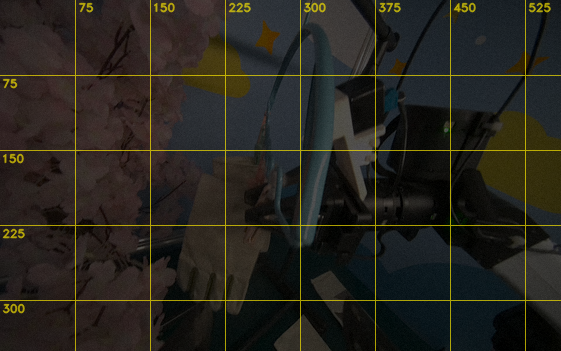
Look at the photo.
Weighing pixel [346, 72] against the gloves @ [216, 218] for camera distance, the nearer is the gloves @ [216, 218].
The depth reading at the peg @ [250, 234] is 0.205 m.
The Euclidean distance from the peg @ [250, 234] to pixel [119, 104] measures 0.278 m.
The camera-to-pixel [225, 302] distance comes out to 0.081 m.
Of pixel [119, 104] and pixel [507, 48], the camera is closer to pixel [119, 104].
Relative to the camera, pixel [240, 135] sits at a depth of 0.616 m.
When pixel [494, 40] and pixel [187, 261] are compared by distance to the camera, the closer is pixel [187, 261].
